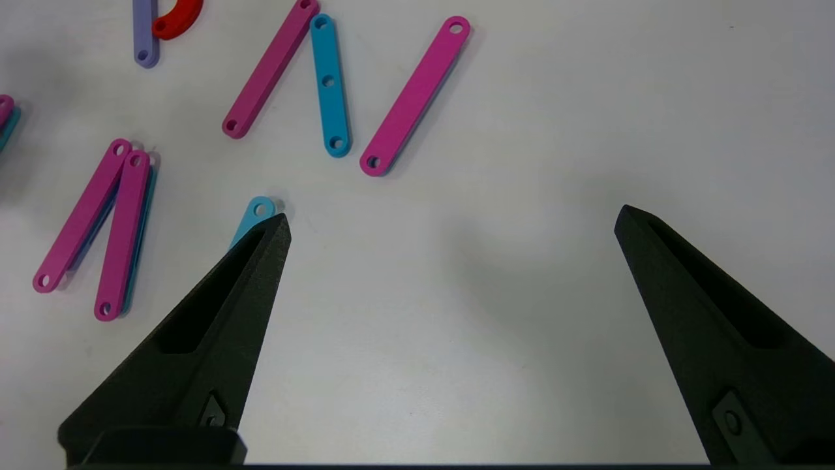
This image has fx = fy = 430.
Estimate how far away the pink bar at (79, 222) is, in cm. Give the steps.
Actual span ~ 12.9 cm
Opposite edges: (40, 291), (127, 140)
Span in the image = sqrt((127 - 40)**2 + (291 - 140)**2) = 174 px
Distance = focal length * actual span / span in the image = 430 * 12.9 / 174 = 31.9 cm
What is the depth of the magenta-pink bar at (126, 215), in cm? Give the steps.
Actual span ~ 12.9 cm
Opposite edges: (106, 321), (140, 150)
Span in the image = sqrt((140 - 106)**2 + (321 - 150)**2) = 174 px
Distance = focal length * actual span / span in the image = 430 * 12.9 / 174 = 31.9 cm
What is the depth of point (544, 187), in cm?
27.6
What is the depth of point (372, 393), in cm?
26.7
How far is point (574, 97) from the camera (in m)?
0.28
